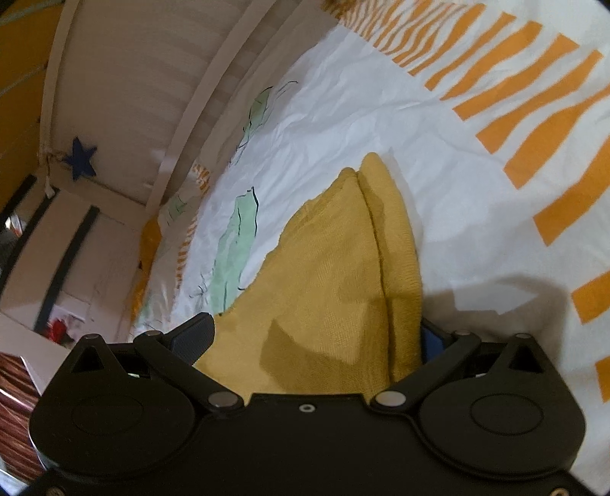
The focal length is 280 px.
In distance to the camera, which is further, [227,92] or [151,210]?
[151,210]

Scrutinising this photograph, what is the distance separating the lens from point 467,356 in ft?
0.231

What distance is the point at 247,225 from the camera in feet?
1.320

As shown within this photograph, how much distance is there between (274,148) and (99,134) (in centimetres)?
115.0

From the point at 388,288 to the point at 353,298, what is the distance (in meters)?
0.022

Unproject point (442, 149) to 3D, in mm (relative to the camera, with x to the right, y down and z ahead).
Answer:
(73, -56, 137)

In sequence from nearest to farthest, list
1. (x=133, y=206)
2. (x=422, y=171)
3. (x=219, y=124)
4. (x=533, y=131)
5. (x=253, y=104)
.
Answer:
(x=533, y=131), (x=422, y=171), (x=253, y=104), (x=219, y=124), (x=133, y=206)

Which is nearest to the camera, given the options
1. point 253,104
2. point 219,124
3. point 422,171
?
point 422,171

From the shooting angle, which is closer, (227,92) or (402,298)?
(402,298)

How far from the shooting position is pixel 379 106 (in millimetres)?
212

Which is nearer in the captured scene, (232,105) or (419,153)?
(419,153)

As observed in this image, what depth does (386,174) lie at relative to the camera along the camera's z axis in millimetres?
168

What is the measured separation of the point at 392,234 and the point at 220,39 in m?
1.044

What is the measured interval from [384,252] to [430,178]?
1.86 inches

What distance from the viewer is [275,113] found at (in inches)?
21.86

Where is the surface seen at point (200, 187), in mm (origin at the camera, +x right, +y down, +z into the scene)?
(-449, -263, 1100)

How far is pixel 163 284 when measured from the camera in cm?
85.3

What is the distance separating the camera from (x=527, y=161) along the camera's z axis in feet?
0.291

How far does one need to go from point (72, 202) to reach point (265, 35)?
3.920 ft

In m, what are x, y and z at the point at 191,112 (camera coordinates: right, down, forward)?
(-0.462, -0.545, 0.960)

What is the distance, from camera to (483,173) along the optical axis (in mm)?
109

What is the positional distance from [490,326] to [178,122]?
125.7 centimetres

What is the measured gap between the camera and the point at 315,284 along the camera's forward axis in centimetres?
18.2
